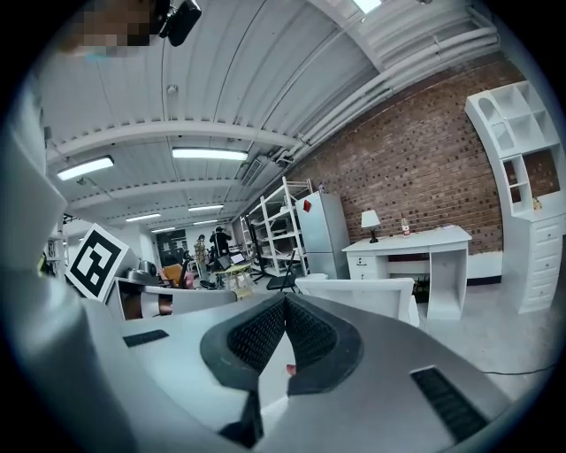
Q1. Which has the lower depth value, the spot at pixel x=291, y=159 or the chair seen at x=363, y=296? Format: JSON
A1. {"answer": "chair seen at x=363, y=296"}

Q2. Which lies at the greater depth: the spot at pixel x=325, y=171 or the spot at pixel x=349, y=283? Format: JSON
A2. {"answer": "spot at pixel x=325, y=171"}

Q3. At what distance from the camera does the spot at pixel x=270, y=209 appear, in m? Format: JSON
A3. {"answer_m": 3.52}

